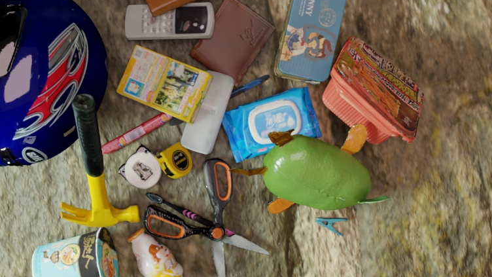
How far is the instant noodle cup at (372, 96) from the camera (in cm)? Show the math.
Opposite edges: (332, 66), (416, 132)
Real size ~ 17.0 cm
Size in the image = sqrt((416 - 332)**2 + (132 - 66)**2) = 107 px
Focal length ~ 600 px
Distance = focal length * real size / size in the image = 600 * 17.0 / 107 = 95.3 cm
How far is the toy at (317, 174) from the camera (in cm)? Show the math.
Opposite edges: (231, 169), (385, 199)
Real size ~ 25.2 cm
Size in the image = sqrt((385 - 231)**2 + (199 - 169)**2) = 157 px
Distance = focal length * real size / size in the image = 600 * 25.2 / 157 = 96.3 cm
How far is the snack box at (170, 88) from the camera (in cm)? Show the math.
Opposite edges: (126, 66), (203, 98)
Real size ~ 13.8 cm
Size in the image = sqrt((203 - 126)**2 + (98 - 66)**2) = 83 px
Distance = focal length * real size / size in the image = 600 * 13.8 / 83 = 99.8 cm
